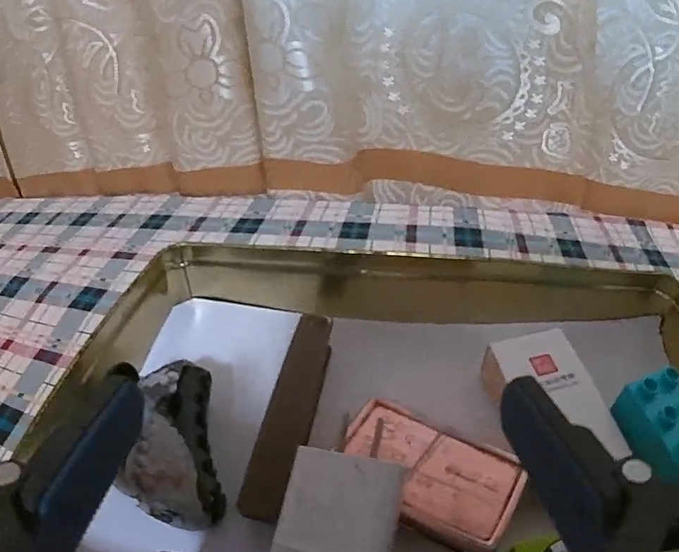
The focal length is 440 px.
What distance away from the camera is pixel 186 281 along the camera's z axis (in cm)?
23.0

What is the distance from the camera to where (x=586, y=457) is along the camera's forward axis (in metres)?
0.07

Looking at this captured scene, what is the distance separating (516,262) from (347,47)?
210 millimetres

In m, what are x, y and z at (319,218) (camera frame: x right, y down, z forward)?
(-0.016, -0.045, 0.338)

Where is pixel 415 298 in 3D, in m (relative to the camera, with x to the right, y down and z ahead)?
(0.039, 0.012, 0.223)

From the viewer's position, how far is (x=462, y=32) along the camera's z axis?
0.909 ft

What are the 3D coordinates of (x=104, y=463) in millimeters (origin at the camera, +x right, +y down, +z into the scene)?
(-51, 42, 78)

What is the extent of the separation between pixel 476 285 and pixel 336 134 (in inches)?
7.07

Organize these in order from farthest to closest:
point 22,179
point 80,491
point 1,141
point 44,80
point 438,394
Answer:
point 22,179 > point 1,141 > point 44,80 > point 438,394 > point 80,491

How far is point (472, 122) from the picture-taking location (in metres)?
0.32

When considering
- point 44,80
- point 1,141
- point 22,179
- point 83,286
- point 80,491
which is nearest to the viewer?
point 80,491

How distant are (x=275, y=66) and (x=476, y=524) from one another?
1.021 ft

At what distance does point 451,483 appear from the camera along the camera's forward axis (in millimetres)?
141

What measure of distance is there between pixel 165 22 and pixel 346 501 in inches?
13.33

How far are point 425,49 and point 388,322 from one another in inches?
8.40

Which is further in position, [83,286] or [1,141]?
[1,141]

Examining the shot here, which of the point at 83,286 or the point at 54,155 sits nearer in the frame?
the point at 83,286

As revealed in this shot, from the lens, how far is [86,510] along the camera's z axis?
0.222ft

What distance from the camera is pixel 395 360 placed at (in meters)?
0.21

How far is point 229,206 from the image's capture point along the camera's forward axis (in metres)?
0.36

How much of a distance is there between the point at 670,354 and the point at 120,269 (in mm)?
363

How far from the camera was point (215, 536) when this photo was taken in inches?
5.36

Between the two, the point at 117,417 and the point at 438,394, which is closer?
the point at 117,417
